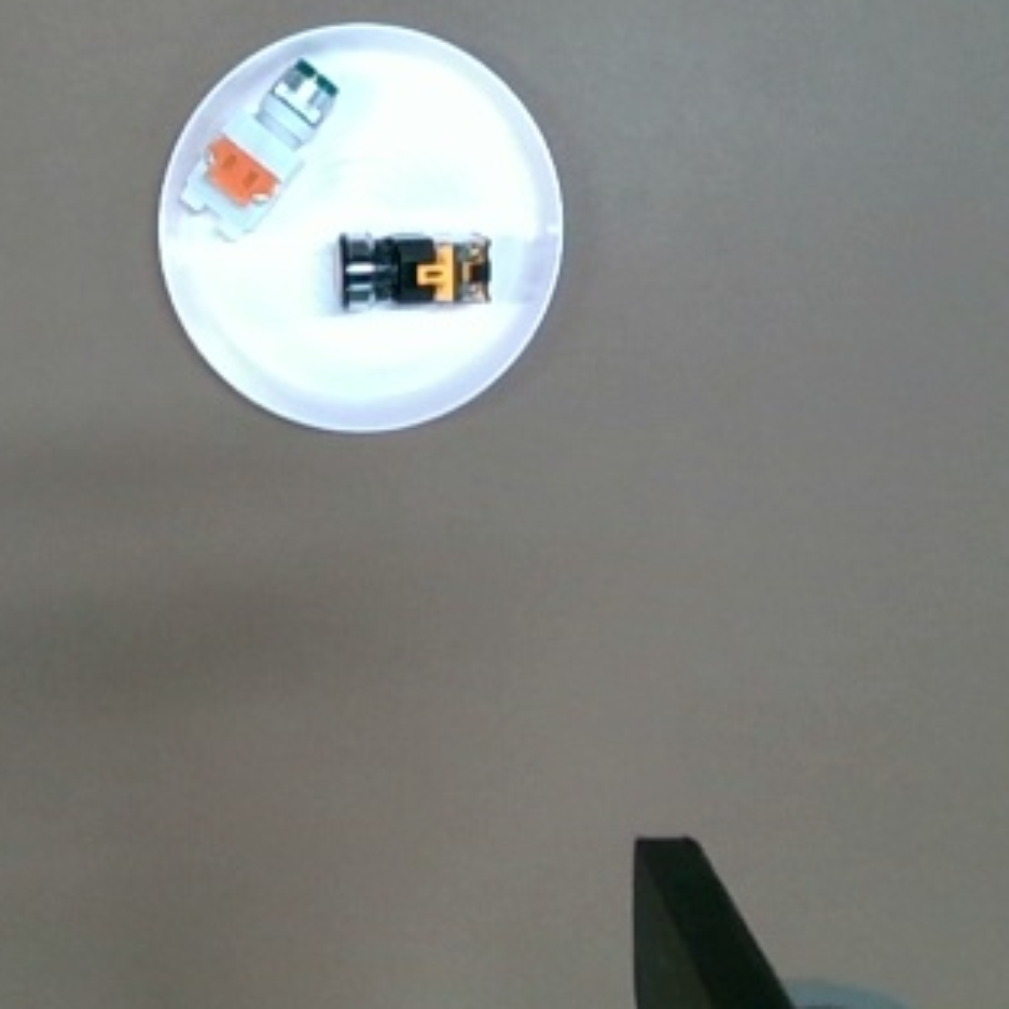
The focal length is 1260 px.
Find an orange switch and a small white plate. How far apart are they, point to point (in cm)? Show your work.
Orange switch: pixel (418, 266), depth ≈ 55.3 cm
Small white plate: pixel (373, 367), depth ≈ 59.5 cm
Difference in the image plane ≈ 4.7 cm
Depth difference = 59.5 - 55.3 = 4.2 cm
Distance = √(difference in the image plane² + depth difference²) = √(4.7² + 4.2²) = 6.3 cm
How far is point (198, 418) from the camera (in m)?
0.60
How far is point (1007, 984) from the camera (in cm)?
62.4
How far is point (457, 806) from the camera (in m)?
0.62
